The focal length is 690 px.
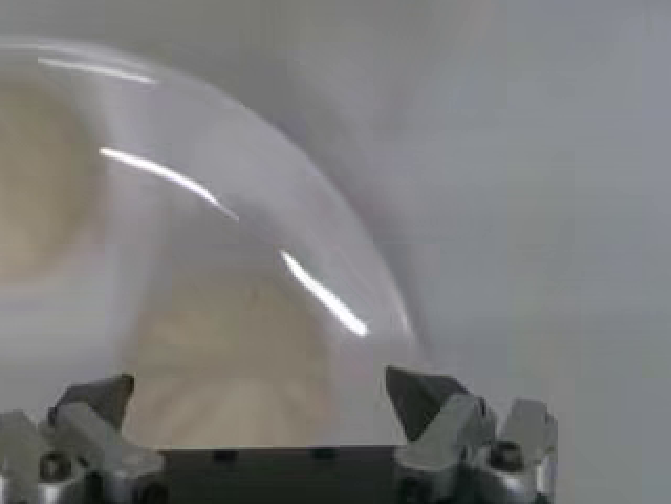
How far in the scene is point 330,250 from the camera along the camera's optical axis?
0.949ft

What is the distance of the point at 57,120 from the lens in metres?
0.270

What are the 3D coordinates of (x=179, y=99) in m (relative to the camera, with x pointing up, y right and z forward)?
(0.063, -0.065, 0.279)

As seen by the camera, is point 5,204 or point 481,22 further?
point 481,22

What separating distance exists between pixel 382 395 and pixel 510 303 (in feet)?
0.269

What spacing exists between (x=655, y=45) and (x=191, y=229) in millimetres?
274

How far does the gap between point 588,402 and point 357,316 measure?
0.389ft

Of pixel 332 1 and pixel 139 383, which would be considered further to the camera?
pixel 332 1

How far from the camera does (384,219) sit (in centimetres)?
32.2

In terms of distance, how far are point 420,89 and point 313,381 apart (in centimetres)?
15.3

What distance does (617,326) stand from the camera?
343 millimetres

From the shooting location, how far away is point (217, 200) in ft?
0.933

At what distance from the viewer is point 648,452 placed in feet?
1.088

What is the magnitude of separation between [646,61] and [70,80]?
29.7cm

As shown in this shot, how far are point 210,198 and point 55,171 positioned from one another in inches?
2.54

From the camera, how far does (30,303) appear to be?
262 mm

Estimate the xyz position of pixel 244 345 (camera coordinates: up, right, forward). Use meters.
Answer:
(-0.038, -0.038, 0.281)

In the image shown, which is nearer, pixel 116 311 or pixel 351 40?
pixel 116 311

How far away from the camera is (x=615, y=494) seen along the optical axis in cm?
32.2

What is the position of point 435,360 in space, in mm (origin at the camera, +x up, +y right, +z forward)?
(-47, 42, 312)

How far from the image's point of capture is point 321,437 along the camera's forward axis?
0.925 ft
